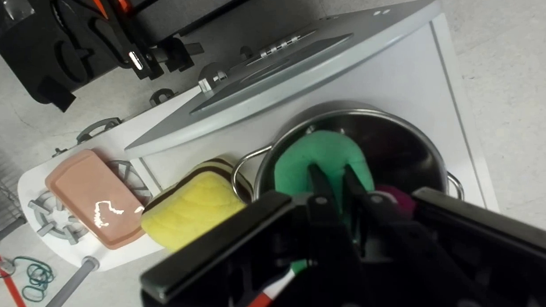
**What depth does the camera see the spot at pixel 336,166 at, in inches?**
around 6.4in

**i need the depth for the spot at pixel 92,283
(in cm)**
around 144.5cm

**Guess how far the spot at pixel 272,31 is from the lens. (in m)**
around 0.927m

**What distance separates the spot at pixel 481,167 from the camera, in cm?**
around 24.1cm

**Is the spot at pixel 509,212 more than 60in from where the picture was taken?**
no

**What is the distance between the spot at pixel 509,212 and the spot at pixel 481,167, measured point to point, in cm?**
around 103.5cm

